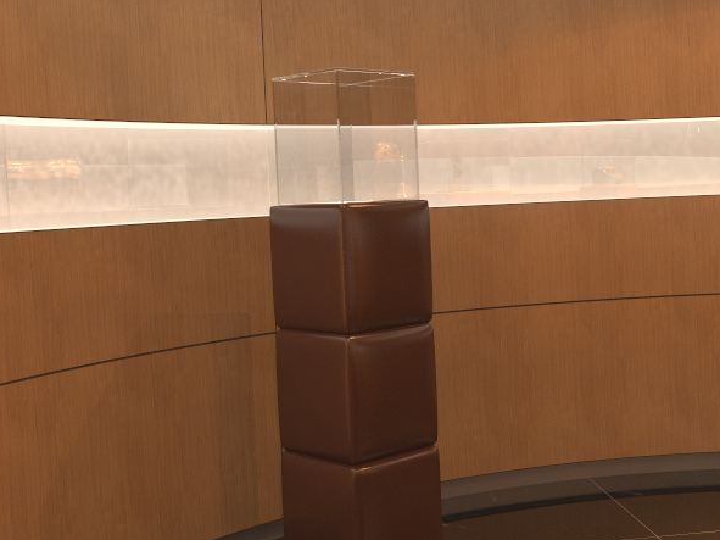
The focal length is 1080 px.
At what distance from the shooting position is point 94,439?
4155mm

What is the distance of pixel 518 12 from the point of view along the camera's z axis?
5.34 metres

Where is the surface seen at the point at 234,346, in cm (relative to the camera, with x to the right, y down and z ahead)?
(-54, 33, 469)

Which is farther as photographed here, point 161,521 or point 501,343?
point 501,343

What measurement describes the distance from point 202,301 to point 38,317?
2.64 ft

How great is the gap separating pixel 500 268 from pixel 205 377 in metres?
1.63

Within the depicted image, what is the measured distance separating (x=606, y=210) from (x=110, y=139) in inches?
101

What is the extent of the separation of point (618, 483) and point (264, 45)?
2806 mm

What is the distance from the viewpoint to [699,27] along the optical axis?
5439mm

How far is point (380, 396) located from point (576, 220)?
1.88 m

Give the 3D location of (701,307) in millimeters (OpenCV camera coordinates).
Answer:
(1776, 197, 5547)

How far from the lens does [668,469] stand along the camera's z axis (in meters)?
5.66

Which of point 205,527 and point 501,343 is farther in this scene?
point 501,343

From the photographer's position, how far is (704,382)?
219 inches

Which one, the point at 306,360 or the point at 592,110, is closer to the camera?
the point at 306,360

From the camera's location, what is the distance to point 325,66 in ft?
16.2

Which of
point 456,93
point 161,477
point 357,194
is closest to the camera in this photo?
point 357,194

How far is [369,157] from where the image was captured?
408cm

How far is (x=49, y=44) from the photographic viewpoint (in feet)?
13.0

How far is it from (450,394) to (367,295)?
146cm

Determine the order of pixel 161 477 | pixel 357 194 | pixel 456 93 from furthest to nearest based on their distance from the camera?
pixel 456 93 > pixel 161 477 > pixel 357 194

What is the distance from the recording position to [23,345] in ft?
12.7

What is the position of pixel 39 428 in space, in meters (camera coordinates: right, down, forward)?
(-1.13, 0.56, 3.93)
